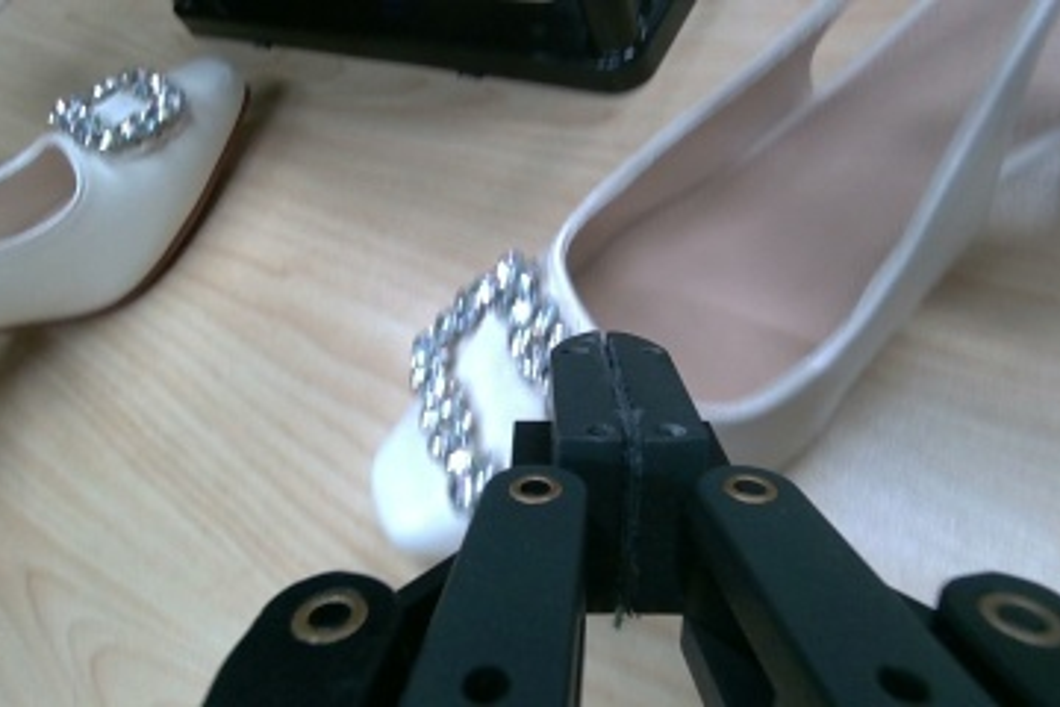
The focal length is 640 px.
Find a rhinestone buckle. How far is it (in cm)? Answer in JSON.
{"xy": [119, 116], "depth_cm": 23.3}
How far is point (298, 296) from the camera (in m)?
0.225
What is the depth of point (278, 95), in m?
0.284
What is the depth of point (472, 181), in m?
0.222
